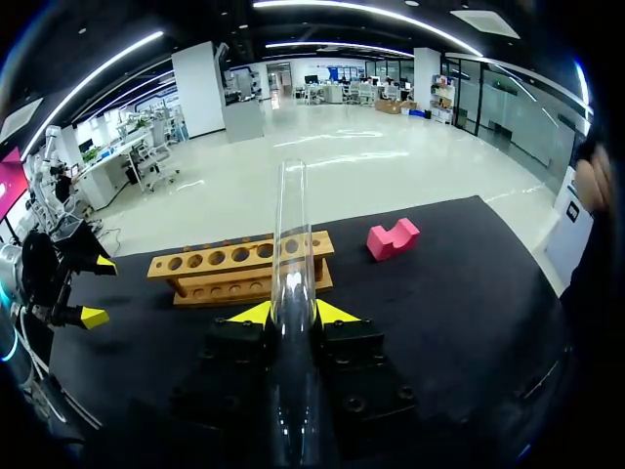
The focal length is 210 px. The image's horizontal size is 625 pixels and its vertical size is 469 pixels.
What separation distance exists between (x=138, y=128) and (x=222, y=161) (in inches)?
101.32

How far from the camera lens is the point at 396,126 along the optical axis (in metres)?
3.772

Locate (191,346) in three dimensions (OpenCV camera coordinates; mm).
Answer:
(-145, 158, 215)

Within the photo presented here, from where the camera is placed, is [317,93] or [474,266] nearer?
[474,266]

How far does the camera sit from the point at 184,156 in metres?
3.336

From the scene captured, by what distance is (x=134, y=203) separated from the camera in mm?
2218

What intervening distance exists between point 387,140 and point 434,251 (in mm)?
3460

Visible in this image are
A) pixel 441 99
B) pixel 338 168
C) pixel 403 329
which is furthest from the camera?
pixel 441 99

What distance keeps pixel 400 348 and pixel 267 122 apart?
4.858 m

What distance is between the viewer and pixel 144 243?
5.190 feet

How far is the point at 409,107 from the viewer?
460.0 cm

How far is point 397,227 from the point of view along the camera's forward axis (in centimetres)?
32.2

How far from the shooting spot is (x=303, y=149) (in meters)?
2.930

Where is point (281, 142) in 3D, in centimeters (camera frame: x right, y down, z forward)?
(-31.4, -144.2, 325.7)

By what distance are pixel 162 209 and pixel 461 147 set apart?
5246 mm

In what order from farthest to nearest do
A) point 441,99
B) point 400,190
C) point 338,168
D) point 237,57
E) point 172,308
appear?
point 237,57
point 441,99
point 338,168
point 400,190
point 172,308

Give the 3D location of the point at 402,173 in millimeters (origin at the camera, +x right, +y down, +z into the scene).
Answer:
(1250, -667, 2246)

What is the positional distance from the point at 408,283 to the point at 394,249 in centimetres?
6.0

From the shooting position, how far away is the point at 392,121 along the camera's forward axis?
4062mm

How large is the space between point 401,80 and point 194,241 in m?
6.946

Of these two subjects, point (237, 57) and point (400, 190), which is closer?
point (400, 190)

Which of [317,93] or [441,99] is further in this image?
[317,93]

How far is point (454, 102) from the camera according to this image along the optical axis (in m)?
3.552
